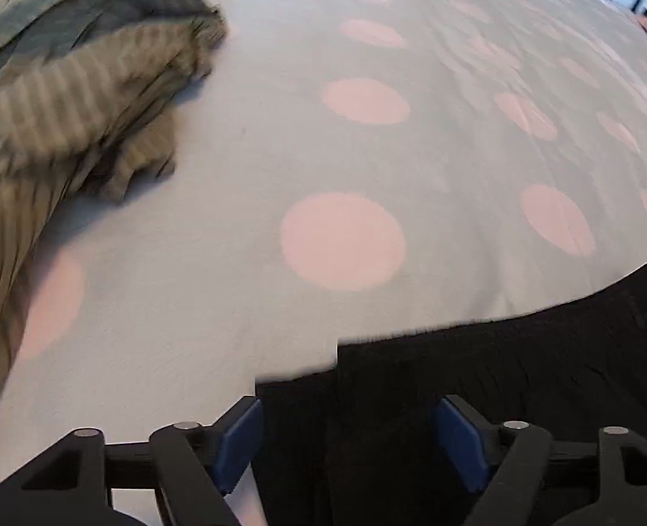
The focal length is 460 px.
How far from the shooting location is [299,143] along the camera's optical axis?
0.31m

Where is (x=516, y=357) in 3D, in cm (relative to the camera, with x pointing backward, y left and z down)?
(-22.6, -10.4, 5.0)

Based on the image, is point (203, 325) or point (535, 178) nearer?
point (203, 325)

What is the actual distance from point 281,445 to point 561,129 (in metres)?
0.42

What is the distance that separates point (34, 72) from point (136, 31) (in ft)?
0.24

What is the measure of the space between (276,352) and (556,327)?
0.16m

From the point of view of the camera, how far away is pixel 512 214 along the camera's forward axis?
12.23 inches

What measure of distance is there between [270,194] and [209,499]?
222 mm

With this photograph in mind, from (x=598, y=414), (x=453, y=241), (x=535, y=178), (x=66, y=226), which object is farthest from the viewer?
(x=535, y=178)

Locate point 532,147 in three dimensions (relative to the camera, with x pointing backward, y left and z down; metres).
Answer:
(-0.378, -0.188, -0.108)

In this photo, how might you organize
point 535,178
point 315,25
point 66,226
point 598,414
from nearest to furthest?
point 598,414 → point 66,226 → point 535,178 → point 315,25

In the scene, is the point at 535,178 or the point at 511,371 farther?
the point at 535,178

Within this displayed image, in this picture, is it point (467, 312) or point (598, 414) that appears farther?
point (467, 312)

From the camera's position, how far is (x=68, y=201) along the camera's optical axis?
243 millimetres

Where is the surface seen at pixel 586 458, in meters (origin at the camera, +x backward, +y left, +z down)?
(-0.075, -0.053, 0.039)

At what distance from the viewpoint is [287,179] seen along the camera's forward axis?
0.28 meters

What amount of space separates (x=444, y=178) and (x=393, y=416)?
189 mm

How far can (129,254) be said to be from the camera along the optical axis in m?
0.23

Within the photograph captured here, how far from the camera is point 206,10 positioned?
0.34m

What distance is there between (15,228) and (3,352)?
5.9 cm

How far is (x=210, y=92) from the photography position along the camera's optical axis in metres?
0.33

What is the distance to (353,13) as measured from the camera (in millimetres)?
478

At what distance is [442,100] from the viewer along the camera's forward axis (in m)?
0.39
